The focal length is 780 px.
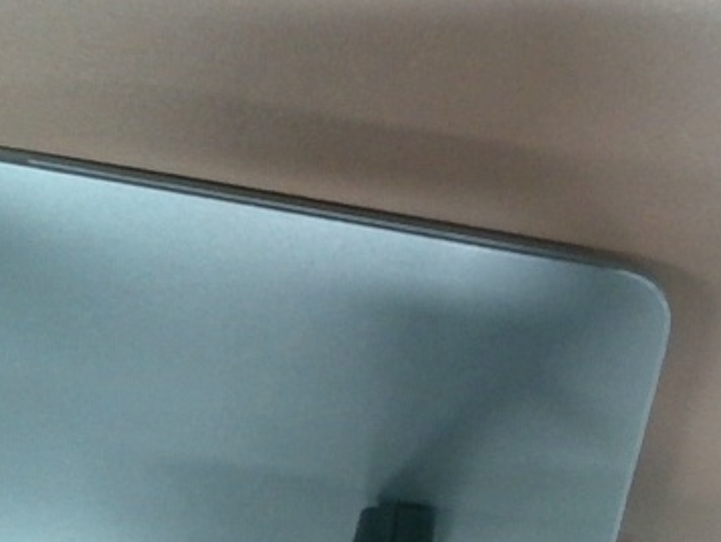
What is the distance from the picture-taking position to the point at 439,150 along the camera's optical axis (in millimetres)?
144

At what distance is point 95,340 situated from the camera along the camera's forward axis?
0.17 m

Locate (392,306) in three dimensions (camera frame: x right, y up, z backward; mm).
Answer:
(6, -7, -146)

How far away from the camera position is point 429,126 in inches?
5.62

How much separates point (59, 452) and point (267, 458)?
0.05 metres

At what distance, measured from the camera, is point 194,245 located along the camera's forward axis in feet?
0.50

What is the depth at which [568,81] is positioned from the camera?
13.4cm

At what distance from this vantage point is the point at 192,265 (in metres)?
0.15

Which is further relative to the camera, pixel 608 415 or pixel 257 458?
pixel 257 458

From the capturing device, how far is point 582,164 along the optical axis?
0.14m

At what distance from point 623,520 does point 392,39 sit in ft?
0.35

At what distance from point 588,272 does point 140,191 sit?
8.4 centimetres

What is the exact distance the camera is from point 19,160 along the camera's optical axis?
0.16m

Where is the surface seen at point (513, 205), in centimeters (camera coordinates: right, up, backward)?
(2.9, 1.2, -14.3)

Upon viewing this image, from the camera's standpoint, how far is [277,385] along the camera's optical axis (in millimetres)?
158

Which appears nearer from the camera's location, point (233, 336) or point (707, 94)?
point (707, 94)

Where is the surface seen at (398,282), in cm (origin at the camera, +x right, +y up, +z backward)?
(0.7, -0.2, -14.4)

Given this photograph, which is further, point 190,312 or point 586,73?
point 190,312

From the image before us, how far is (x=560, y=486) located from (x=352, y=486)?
0.04 m

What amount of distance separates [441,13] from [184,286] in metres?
0.07

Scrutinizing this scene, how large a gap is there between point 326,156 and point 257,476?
68mm
